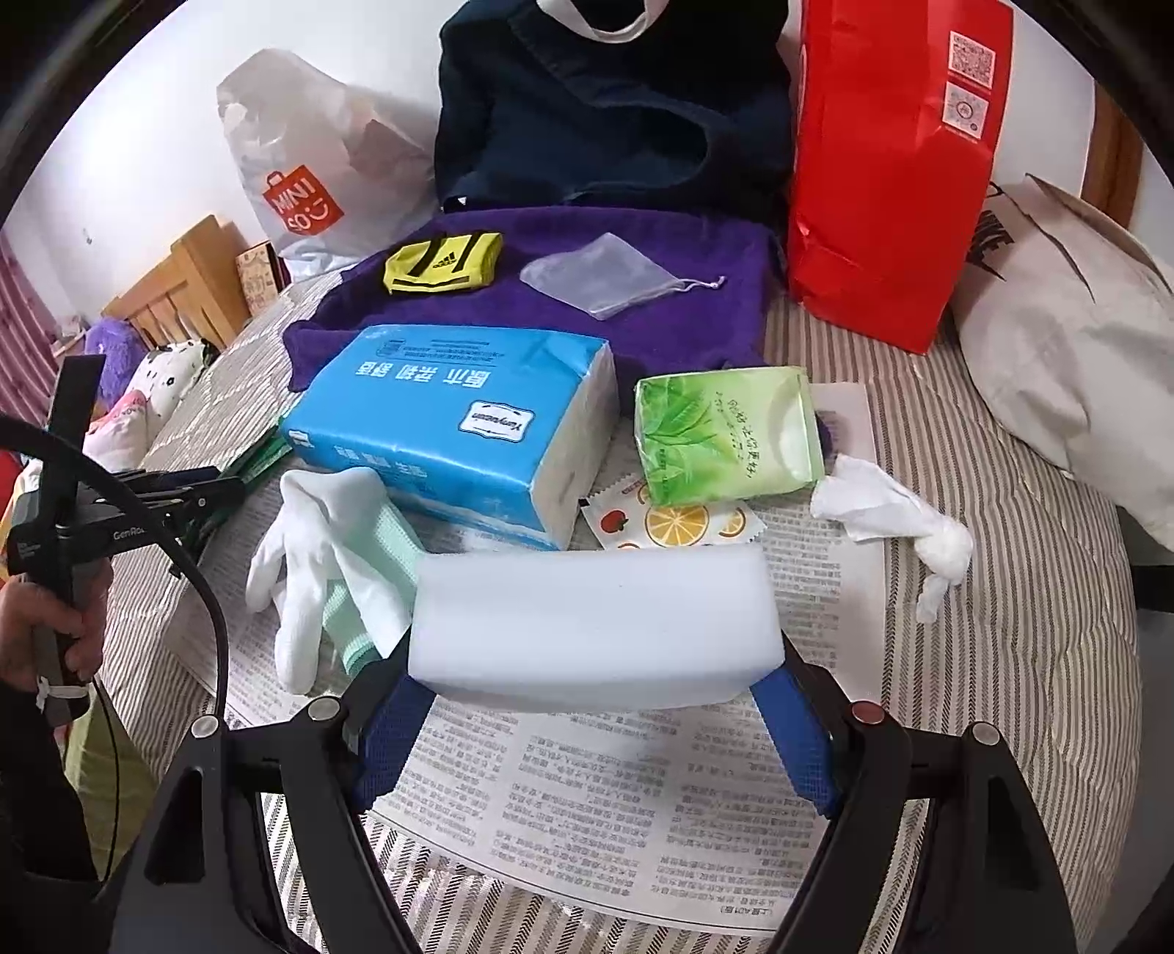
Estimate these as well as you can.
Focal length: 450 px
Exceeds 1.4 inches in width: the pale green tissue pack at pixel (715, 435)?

Yes

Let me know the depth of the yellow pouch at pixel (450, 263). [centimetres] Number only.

33.7

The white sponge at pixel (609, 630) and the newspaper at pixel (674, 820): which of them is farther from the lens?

newspaper

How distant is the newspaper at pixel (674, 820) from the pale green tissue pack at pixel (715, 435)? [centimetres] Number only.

14.7

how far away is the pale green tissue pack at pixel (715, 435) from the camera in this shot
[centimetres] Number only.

17.7

